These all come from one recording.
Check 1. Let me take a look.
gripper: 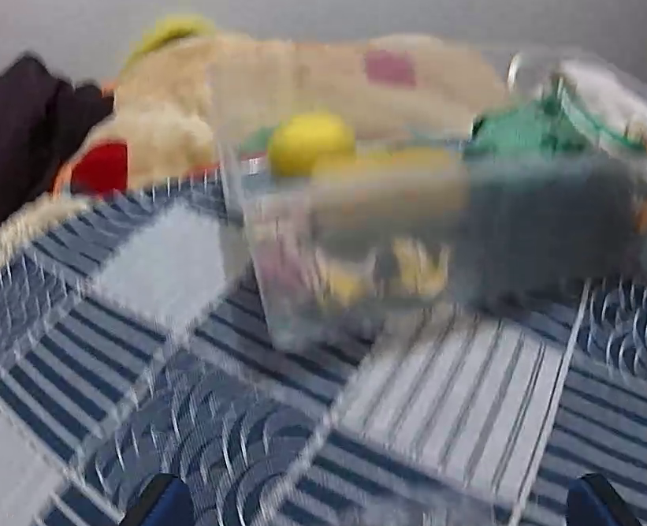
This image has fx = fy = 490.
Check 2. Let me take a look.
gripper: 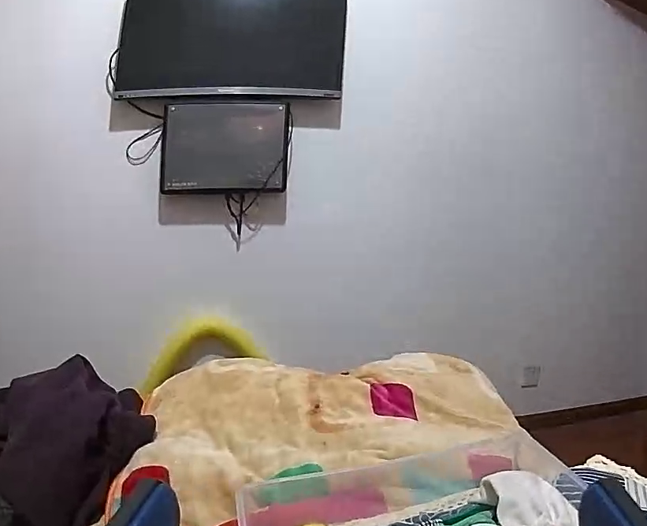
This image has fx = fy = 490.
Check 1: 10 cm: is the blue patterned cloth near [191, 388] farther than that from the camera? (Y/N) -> Y.
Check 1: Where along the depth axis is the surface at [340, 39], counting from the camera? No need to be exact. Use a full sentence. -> Along the camera's viewing axis, the surface at [340, 39] is 148 cm out.
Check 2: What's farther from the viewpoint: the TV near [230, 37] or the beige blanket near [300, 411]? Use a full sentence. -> Of the TV near [230, 37] and the beige blanket near [300, 411], the one sitting further away is the TV.
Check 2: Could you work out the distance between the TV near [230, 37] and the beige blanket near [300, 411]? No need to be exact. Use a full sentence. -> The 3D distance between the TV near [230, 37] and the beige blanket near [300, 411] comes to 120 cm.
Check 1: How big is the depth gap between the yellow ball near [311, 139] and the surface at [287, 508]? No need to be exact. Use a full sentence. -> The depth of the yellow ball near [311, 139] minus the depth of the surface at [287, 508] comes out to 11 cm.
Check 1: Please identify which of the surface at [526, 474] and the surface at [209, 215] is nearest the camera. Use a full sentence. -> Between the surface at [526, 474] and the surface at [209, 215], the lens is nearest to the surface at [526, 474].
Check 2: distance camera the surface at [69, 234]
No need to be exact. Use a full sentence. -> The surface at [69, 234] appears at a camera distance of 147 cm.
